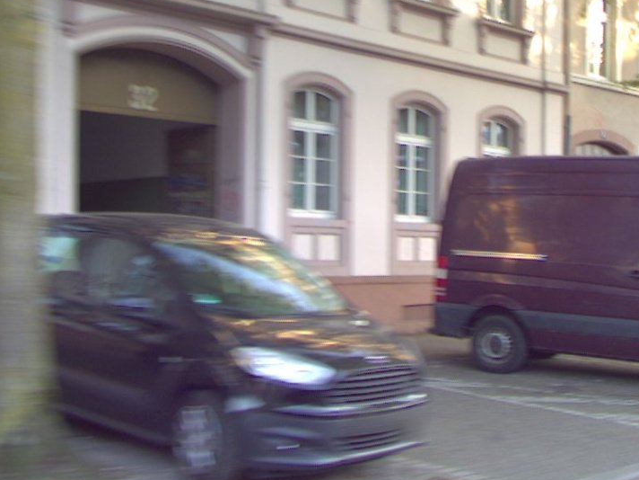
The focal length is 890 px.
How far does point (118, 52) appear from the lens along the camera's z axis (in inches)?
462

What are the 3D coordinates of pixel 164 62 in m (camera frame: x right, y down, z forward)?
(-2.12, -2.34, 12.21)

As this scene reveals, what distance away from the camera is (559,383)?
991 centimetres

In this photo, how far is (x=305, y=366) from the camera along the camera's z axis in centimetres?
553

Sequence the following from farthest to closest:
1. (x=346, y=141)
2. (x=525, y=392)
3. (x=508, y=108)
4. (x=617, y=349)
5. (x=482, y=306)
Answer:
(x=508, y=108), (x=346, y=141), (x=482, y=306), (x=617, y=349), (x=525, y=392)

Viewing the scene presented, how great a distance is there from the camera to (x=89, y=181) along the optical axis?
16.1 meters

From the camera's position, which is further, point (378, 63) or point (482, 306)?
point (378, 63)

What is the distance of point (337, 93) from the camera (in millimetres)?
13724

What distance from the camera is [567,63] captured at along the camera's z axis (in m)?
17.5

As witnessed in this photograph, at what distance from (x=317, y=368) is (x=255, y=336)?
0.44 metres

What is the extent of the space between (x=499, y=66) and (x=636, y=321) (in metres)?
7.01

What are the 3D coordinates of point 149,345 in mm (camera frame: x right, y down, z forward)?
(-1137, 675, 5921)

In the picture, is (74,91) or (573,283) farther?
(74,91)

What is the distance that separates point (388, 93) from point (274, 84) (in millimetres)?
2302

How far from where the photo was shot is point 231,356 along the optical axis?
17.9ft

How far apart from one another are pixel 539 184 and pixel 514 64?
6173 mm

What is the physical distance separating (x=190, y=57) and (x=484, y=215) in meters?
4.58

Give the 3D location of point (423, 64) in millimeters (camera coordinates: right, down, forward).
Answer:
(1703, -2781, 14760)

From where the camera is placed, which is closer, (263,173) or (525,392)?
(525,392)

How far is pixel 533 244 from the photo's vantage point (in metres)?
10.7

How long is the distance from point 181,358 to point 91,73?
676cm

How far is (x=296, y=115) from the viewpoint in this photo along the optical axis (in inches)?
522

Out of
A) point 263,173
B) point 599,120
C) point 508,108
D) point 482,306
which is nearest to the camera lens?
point 482,306
